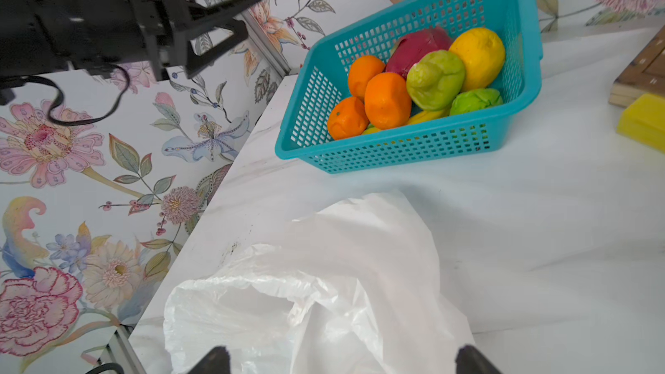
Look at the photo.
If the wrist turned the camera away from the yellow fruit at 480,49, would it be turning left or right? left
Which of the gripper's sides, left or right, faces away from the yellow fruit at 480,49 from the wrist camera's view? left
